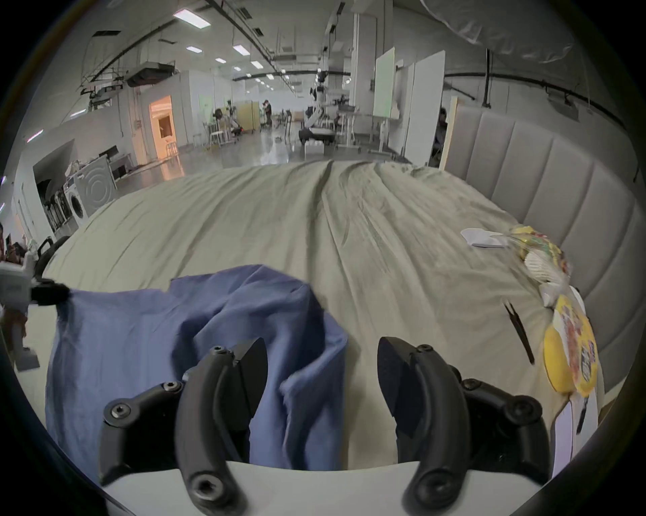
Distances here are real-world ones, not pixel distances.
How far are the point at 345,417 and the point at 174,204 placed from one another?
617 mm

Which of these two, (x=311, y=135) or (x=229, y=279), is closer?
(x=229, y=279)

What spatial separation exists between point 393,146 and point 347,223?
3.68 m

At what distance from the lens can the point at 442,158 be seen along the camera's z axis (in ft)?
2.35

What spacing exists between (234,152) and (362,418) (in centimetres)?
457.7

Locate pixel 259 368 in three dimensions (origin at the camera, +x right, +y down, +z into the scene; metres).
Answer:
(-0.036, 0.062, 0.091)

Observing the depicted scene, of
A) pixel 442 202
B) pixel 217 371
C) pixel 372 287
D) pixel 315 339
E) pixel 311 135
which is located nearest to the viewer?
pixel 217 371

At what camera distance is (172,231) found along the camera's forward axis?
32.5 centimetres

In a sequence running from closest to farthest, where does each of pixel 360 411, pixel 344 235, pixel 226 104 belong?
pixel 360 411, pixel 344 235, pixel 226 104

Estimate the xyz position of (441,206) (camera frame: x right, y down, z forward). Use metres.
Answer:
(0.299, -0.132, 0.414)

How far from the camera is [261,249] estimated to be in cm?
28.4

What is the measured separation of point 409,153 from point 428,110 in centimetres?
83.7

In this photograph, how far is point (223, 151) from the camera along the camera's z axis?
3.69 metres

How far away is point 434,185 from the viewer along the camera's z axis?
527 millimetres

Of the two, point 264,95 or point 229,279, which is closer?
point 229,279

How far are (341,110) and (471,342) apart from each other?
397.0cm

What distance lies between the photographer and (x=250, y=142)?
13.694 feet

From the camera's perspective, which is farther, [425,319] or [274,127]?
[274,127]

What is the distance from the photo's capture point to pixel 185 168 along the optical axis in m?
2.99

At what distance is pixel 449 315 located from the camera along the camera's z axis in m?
0.20

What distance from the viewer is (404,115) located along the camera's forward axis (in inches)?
94.86

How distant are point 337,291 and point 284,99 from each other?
710.6 centimetres

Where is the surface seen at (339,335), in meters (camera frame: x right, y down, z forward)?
(0.016, 0.076, 0.177)
